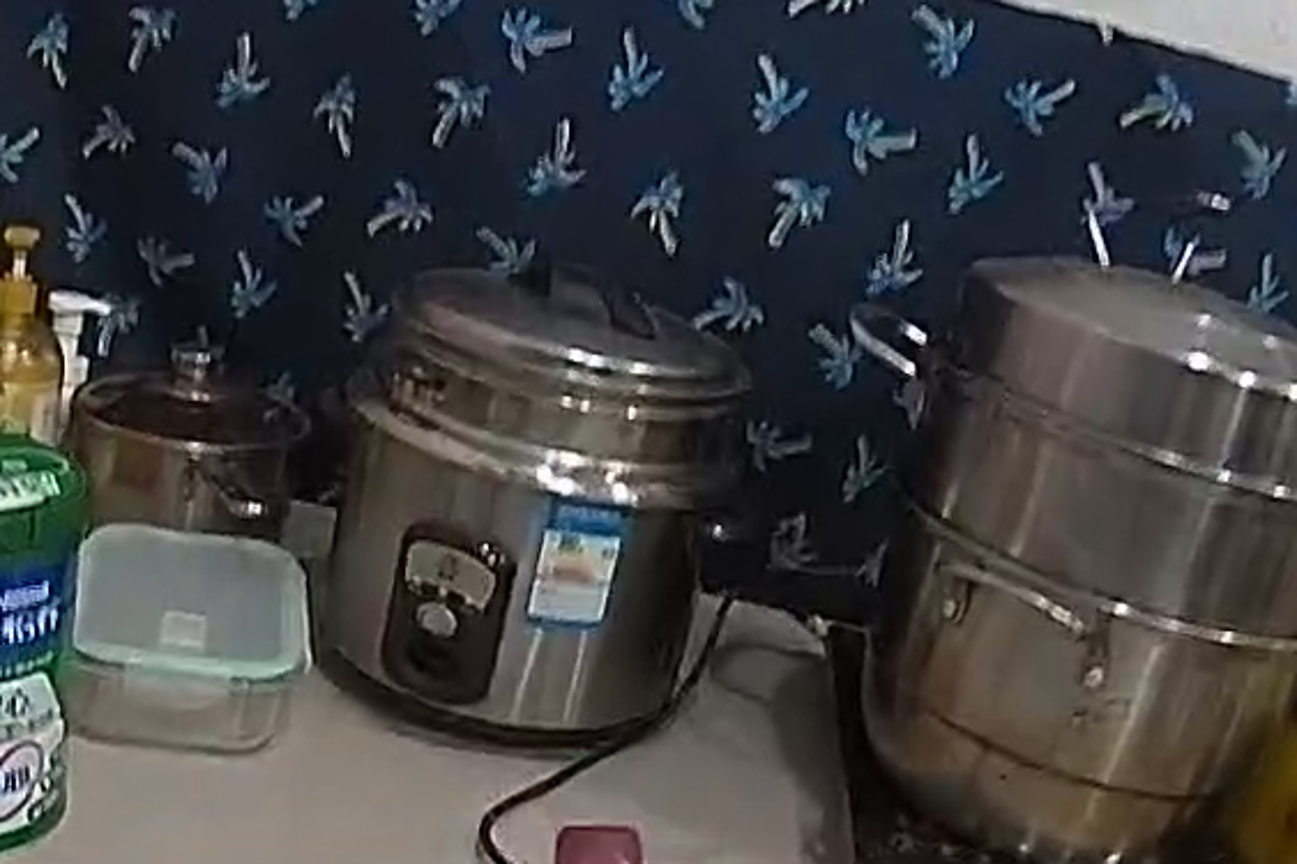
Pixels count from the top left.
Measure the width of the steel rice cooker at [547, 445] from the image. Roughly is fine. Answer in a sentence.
The real-world width of the steel rice cooker at [547, 445] is close to 22 cm.

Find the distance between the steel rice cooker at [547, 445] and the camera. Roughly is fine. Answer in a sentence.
From the viewpoint of this photo, the steel rice cooker at [547, 445] is 82 cm away.

